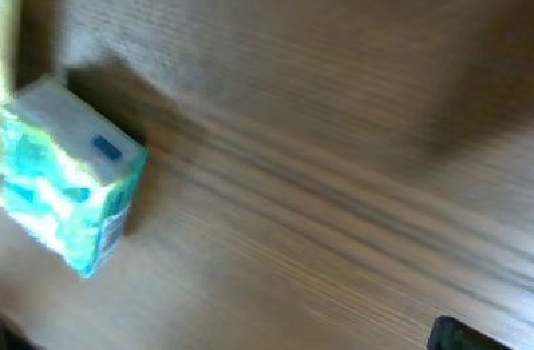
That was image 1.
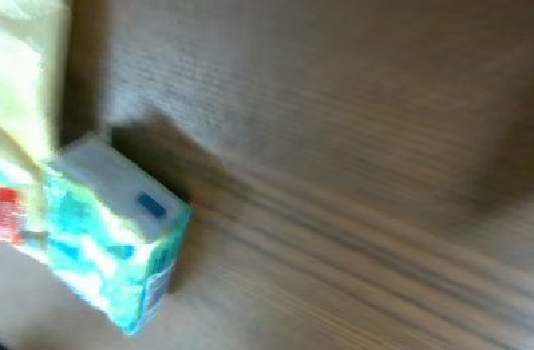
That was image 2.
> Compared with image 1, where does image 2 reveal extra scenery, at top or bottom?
top
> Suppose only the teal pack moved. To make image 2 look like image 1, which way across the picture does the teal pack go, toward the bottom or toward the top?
toward the top
